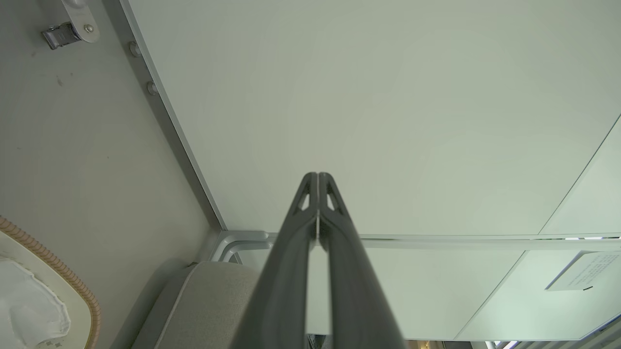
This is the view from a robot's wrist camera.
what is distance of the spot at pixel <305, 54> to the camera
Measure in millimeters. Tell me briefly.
508 mm from the camera.
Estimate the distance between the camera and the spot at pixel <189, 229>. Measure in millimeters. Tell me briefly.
Maybe 801 mm.
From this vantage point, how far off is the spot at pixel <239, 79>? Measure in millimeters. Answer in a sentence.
It's roughly 552 mm from the lens.
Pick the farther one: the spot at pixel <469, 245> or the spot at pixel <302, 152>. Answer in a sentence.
It's the spot at pixel <469, 245>.
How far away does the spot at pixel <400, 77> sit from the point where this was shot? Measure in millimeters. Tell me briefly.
514 mm from the camera.
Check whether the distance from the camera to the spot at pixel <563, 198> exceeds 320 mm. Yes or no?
yes
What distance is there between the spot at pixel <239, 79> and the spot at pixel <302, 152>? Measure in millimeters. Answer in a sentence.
That's roughly 244 mm.
